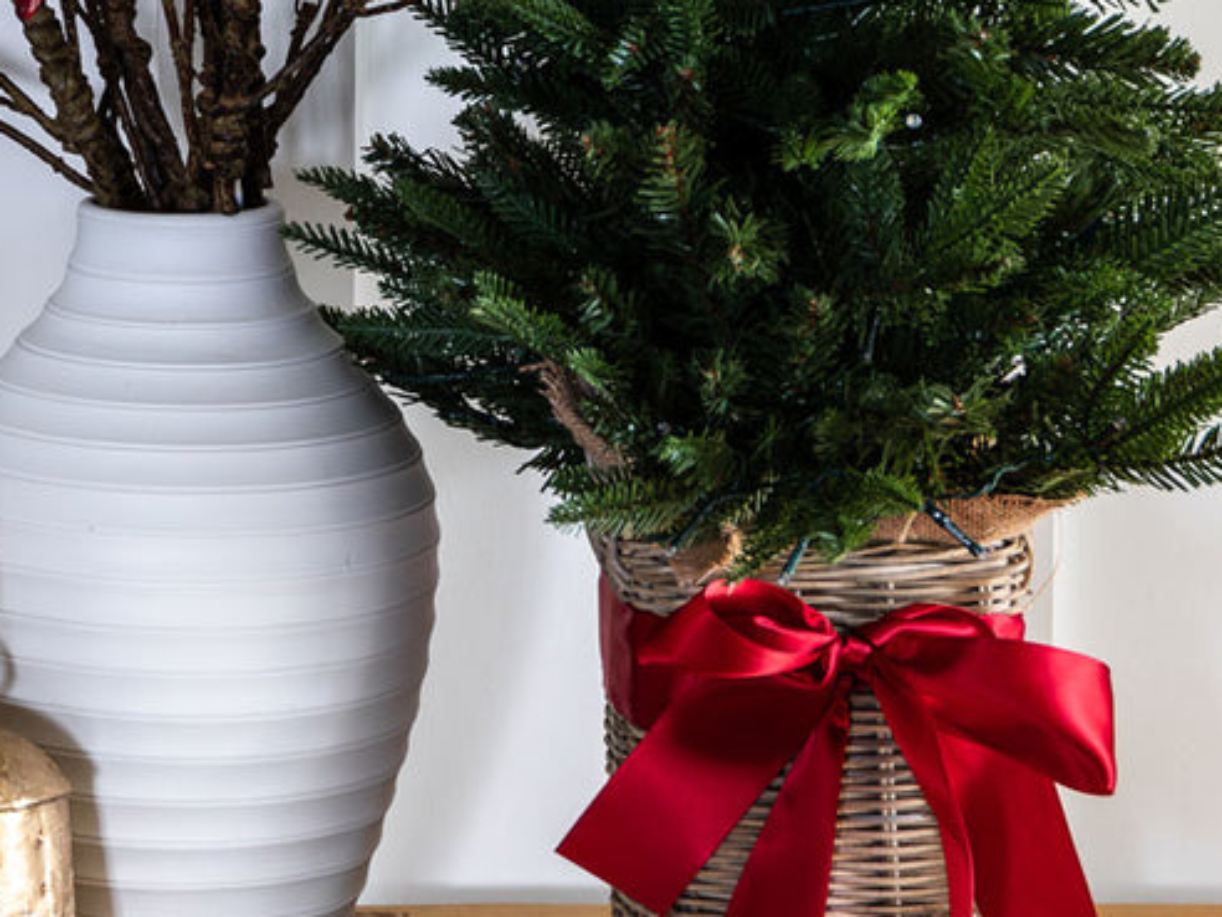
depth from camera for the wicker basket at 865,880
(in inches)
54.2 inches

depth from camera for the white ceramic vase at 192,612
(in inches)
55.4 inches

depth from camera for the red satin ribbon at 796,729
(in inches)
53.7 inches

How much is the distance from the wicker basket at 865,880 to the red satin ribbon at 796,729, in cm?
6.3 centimetres

